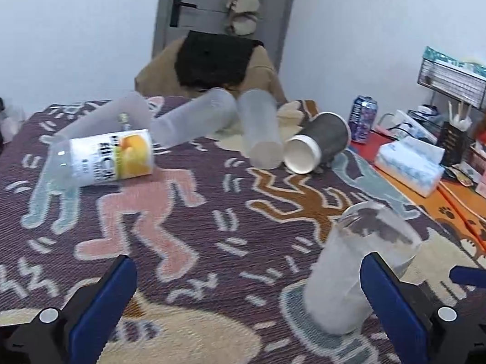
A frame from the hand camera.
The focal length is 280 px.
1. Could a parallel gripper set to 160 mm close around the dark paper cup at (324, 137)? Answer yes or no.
Yes
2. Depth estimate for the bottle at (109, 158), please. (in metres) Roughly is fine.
0.31 m
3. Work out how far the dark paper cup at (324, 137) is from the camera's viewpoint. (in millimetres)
461 mm
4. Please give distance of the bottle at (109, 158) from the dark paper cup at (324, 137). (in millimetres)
337 mm
